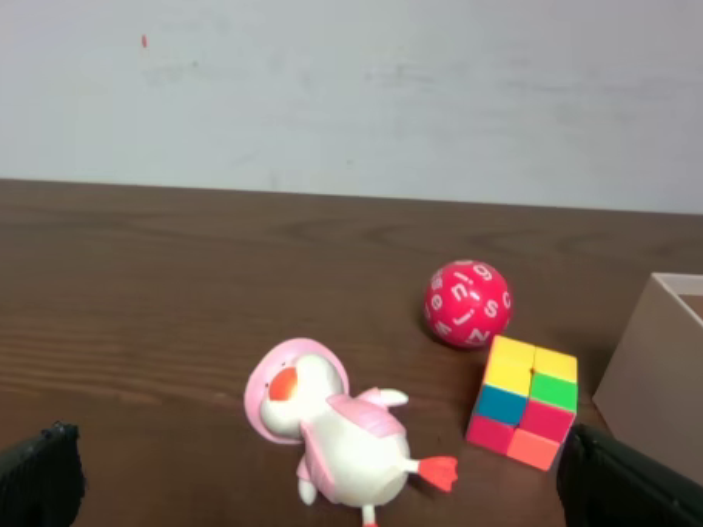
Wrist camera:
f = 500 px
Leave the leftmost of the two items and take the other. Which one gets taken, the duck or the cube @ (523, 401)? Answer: the cube
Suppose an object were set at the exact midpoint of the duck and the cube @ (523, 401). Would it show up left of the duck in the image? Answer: no
